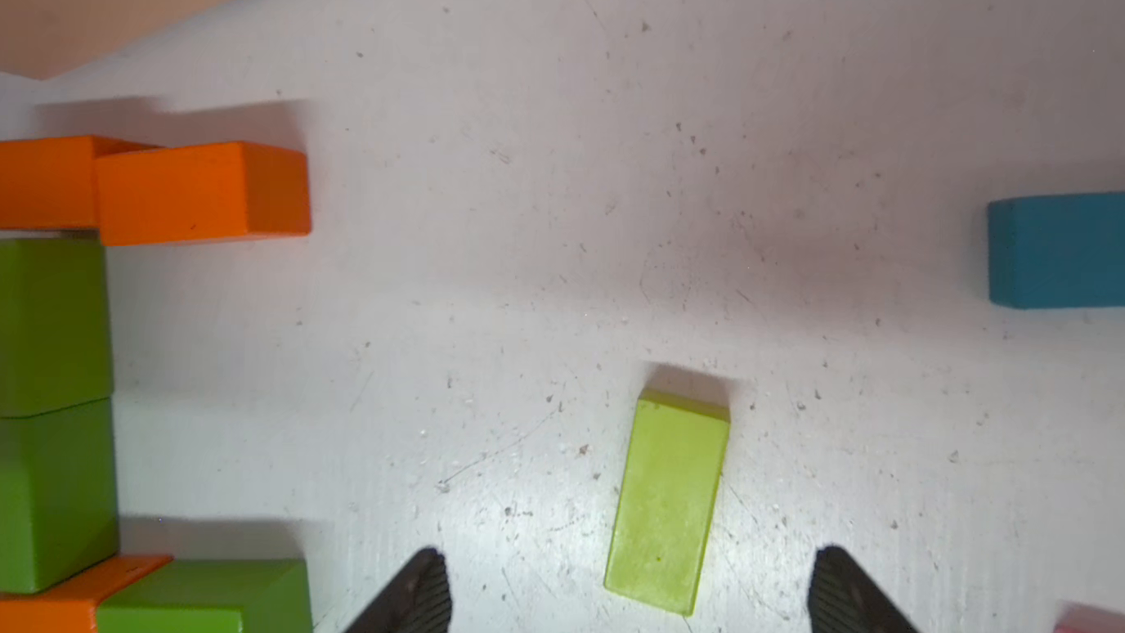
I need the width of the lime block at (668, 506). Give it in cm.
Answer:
3.0 centimeters
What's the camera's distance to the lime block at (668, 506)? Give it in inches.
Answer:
6.8 inches
